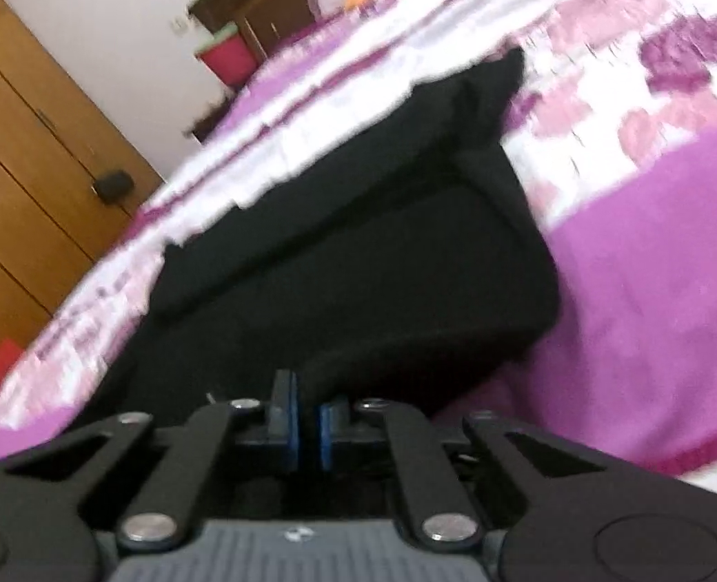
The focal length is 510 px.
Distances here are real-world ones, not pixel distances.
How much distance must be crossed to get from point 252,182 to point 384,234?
1.210 ft

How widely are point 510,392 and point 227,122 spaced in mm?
1529

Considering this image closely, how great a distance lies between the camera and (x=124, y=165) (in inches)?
105.96

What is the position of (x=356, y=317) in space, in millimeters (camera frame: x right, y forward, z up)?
(-1, 274, -14)

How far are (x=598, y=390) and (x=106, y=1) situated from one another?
2.925m

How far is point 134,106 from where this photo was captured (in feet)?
8.617

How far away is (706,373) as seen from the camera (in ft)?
0.499

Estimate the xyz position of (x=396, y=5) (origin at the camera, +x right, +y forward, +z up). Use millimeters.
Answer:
(83, 868, 537)

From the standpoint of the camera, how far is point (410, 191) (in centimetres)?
32.4

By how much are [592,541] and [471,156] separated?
26.7 cm

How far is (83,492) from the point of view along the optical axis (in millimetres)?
59

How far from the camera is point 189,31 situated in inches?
89.68

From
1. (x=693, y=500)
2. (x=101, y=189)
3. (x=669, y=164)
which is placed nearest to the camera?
(x=693, y=500)

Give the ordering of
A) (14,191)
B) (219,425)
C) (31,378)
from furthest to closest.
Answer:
(14,191) > (31,378) > (219,425)

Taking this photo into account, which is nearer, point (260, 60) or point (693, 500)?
point (693, 500)

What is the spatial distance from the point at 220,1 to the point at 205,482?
8.367 feet

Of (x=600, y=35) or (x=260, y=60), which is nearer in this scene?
(x=600, y=35)

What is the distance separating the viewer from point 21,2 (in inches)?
86.65

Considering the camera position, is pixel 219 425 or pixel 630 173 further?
pixel 630 173

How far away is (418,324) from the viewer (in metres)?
0.239

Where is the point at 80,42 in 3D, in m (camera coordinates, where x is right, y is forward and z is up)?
(-1.567, 2.374, 1.421)

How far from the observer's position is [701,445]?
5.62 inches
